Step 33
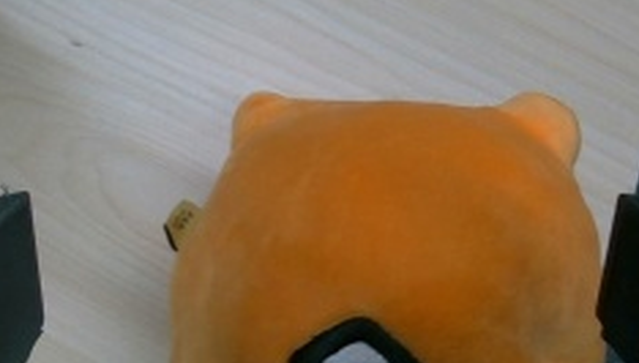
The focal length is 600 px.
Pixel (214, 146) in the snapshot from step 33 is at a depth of 24.7 centimeters.
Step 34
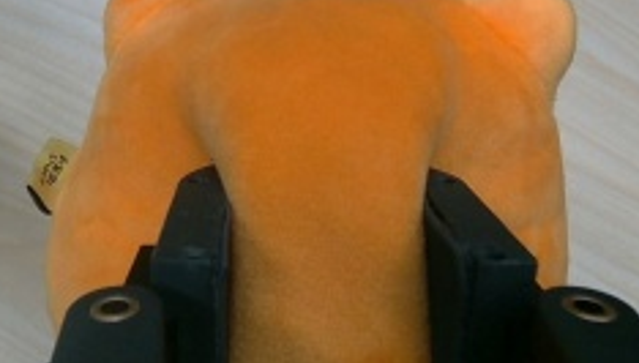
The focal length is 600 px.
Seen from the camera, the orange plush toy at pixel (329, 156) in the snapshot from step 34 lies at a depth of 8.6 centimeters.
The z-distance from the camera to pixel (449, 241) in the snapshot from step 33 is 12.8 centimeters.
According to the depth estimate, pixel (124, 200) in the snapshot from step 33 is 23.2 centimeters from the camera.
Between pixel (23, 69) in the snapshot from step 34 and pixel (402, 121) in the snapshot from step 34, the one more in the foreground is pixel (402, 121) in the snapshot from step 34.
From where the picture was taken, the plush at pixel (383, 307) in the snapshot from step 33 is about 12.3 centimeters away.
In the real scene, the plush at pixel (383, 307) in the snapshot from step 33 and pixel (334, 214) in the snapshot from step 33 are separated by 2.3 centimeters, point to point.
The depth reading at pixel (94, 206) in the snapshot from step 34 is 10.6 centimeters.
